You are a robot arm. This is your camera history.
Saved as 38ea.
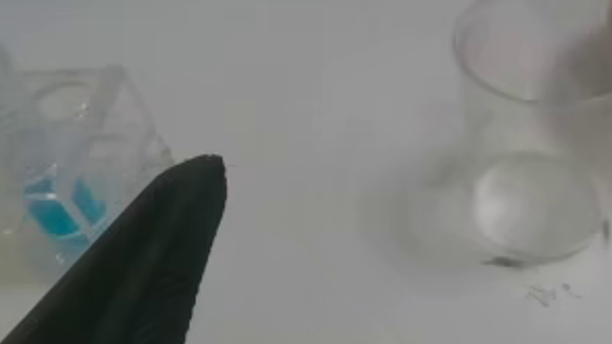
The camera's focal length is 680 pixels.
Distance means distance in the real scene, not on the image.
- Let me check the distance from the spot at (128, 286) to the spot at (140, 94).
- 37.7 centimetres
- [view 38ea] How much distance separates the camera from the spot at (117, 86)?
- 35.2 centimetres
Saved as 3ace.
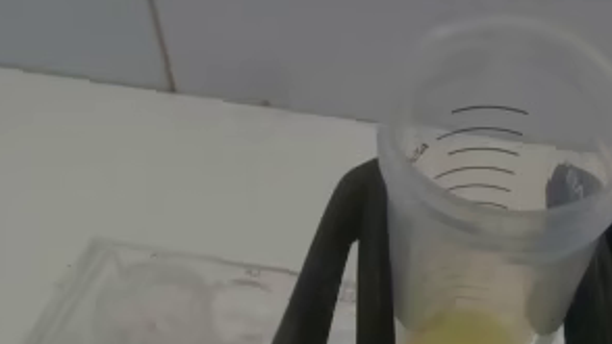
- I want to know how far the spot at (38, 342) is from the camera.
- 33.3 centimetres
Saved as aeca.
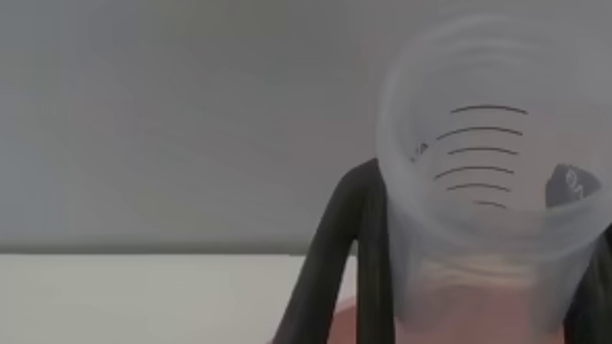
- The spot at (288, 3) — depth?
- 20.0 centimetres
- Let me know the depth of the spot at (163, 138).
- 24.7 centimetres
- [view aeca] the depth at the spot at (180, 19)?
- 20.8 centimetres
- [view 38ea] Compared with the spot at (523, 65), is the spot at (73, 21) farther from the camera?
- yes
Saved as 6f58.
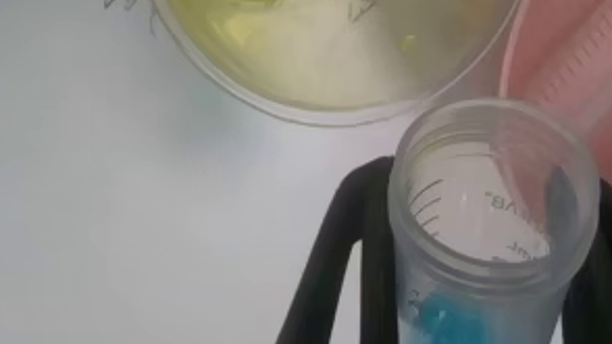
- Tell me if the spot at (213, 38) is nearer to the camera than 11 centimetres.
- no
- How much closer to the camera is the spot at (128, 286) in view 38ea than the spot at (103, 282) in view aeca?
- 19.2 centimetres
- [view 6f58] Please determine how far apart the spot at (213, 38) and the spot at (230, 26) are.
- 0.7 centimetres
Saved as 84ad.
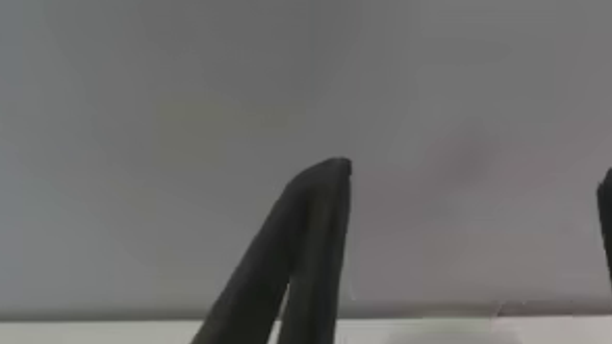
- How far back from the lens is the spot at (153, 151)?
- 20.8 centimetres
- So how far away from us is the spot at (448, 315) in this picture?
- 25.9 centimetres
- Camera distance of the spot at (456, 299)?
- 25.7 centimetres
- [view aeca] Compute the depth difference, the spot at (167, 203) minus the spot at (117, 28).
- 5.9 centimetres
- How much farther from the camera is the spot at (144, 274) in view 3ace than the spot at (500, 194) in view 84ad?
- 14.5 centimetres
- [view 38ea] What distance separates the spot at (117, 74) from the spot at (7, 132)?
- 6.8 centimetres
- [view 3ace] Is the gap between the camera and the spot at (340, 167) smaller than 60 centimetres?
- yes
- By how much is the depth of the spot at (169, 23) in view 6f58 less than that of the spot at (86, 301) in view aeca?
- 4.3 centimetres
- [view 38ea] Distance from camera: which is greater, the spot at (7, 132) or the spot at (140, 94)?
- the spot at (140, 94)
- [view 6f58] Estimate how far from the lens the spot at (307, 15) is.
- 24.6 centimetres
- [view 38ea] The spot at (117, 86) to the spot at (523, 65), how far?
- 19.6 centimetres
